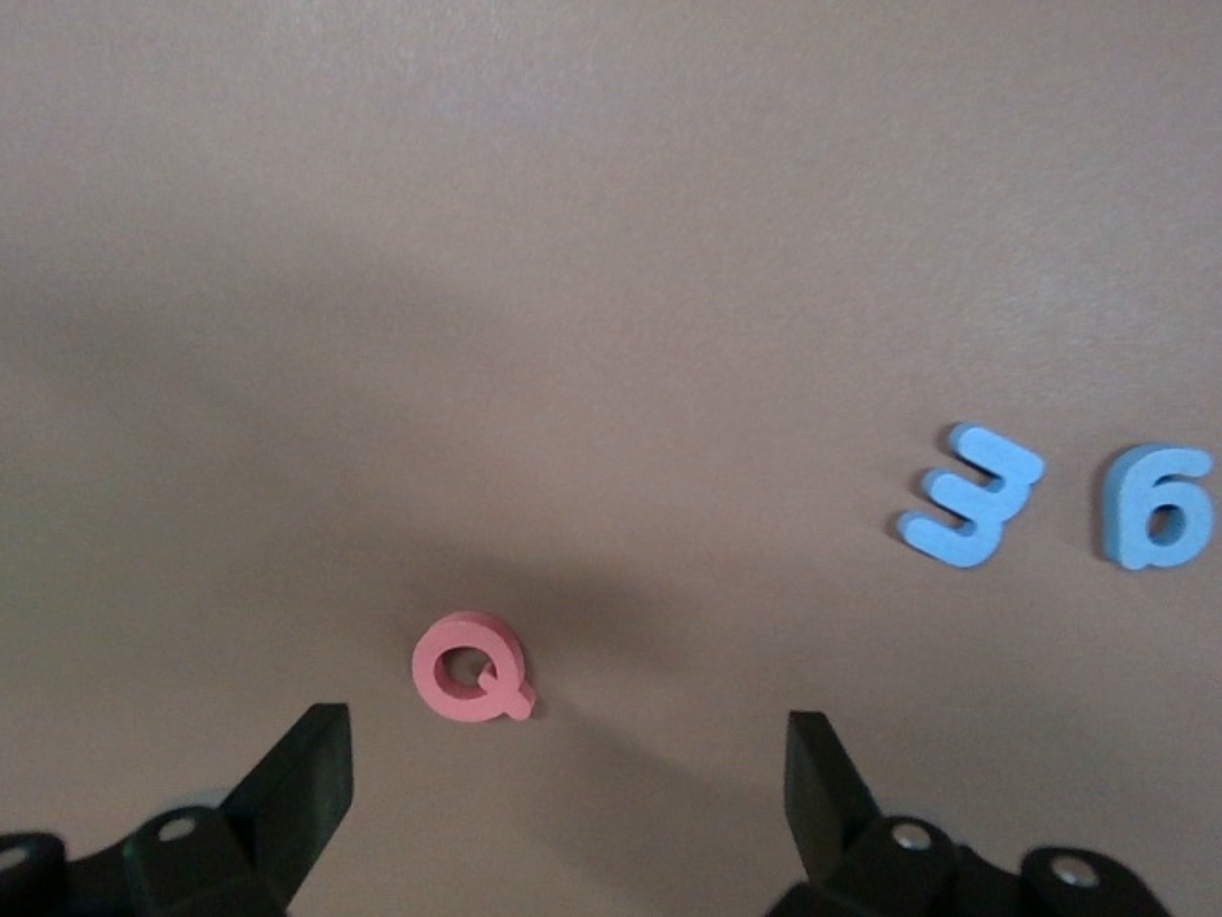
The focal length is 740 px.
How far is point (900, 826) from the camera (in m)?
0.11
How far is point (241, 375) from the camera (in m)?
0.21
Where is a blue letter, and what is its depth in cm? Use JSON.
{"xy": [1142, 486], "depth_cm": 19.5}
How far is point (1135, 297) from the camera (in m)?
0.19
